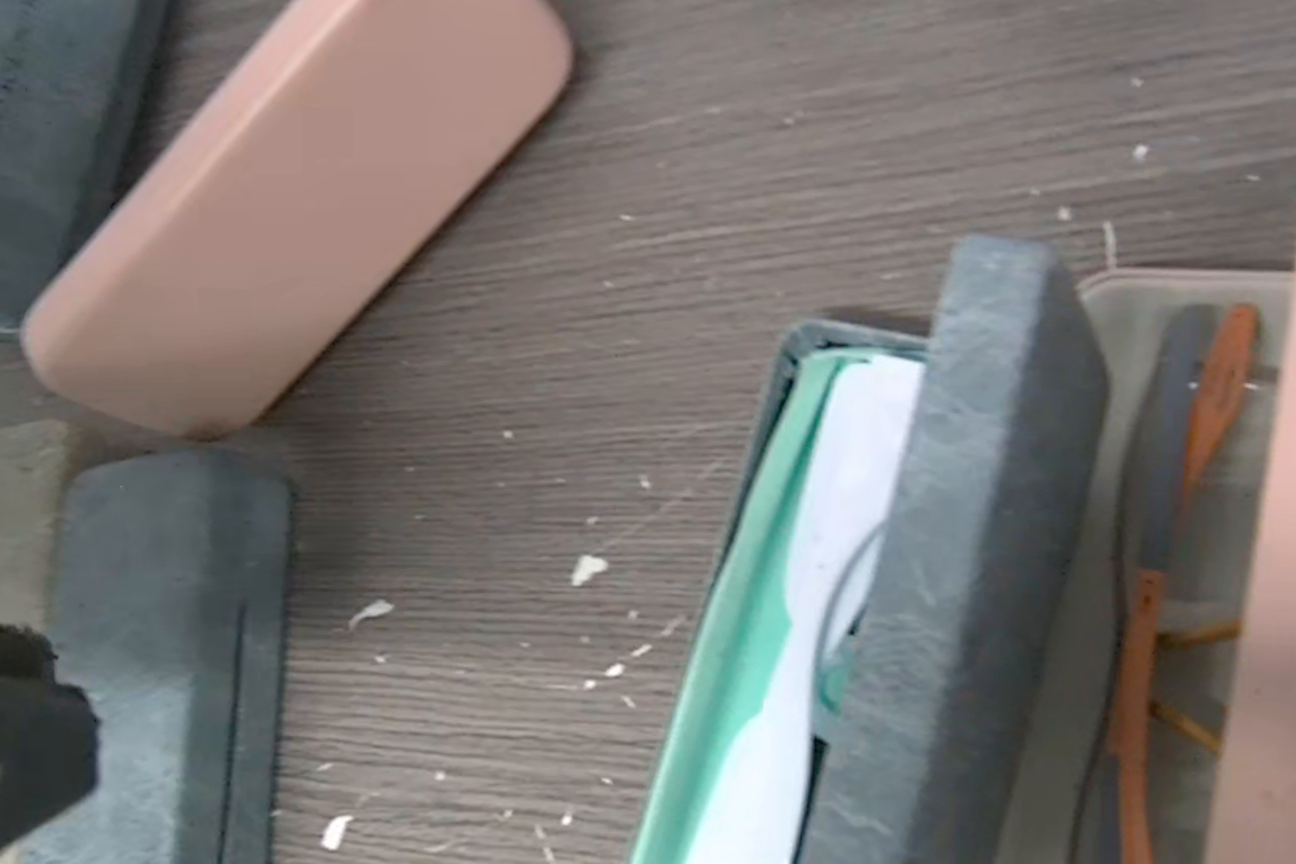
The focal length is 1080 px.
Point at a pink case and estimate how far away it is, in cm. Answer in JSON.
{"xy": [403, 71], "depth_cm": 27.1}
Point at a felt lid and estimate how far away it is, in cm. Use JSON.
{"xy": [905, 819], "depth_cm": 16.6}
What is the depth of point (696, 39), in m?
0.308
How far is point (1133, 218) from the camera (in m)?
0.249
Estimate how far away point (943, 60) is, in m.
0.275
